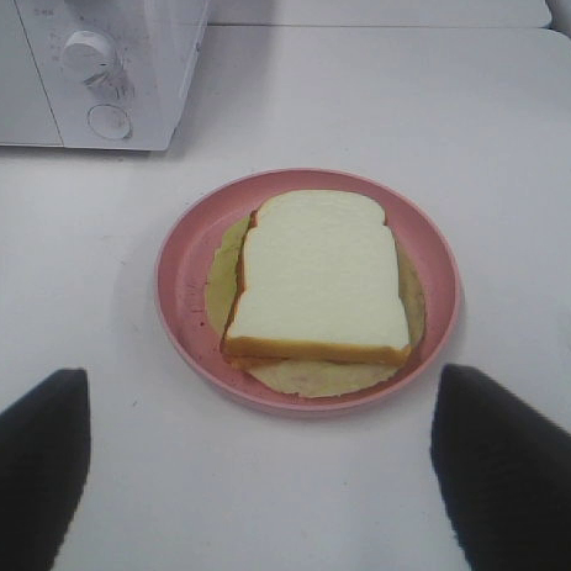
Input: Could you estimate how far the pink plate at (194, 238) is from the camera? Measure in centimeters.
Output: 46.8 cm.
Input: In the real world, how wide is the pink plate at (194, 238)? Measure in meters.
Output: 0.206 m.
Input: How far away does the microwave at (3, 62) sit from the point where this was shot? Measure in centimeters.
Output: 48.3 cm.
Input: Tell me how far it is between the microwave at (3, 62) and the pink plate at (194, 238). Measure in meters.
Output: 0.204 m.
